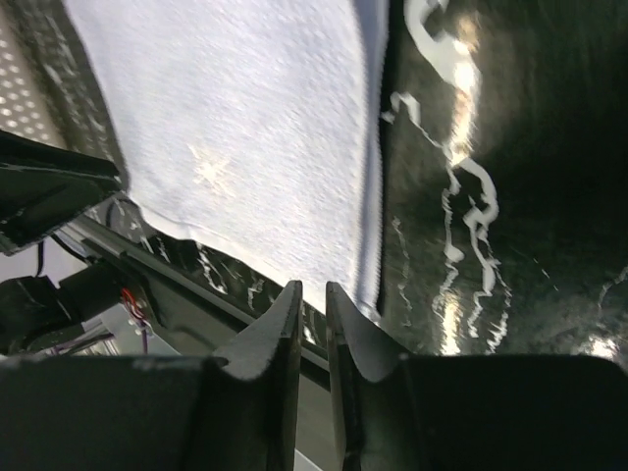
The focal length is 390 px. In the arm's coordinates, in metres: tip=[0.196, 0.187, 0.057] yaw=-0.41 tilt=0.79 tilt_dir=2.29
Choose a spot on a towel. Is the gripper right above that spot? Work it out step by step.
Towel: pixel (242, 102)
Spot straight below the gripper: (377, 245)
Error right in the picture ≈ -0.085 m
Error up in the picture ≈ 0.052 m
Picture right, in the arm's axes = (cos(yaw), sin(yaw)) = (cos(-0.41), sin(-0.41)) = (0.917, -0.399)
Picture up, in the arm's axes = (-sin(yaw), cos(yaw)) = (0.399, 0.917)
Move = error right × picture right + error up × picture up = -0.085 × (0.917, -0.399) + 0.052 × (0.399, 0.917) = (-0.057, 0.082) m
Goal = tip + move = (0.196, 0.187) + (-0.057, 0.082) = (0.139, 0.269) m
Distance to move = √((-0.057)² + 0.082²) = 0.100 m
Lined up (within 0.02 m)? 0.100 ≥ 0.02, so no
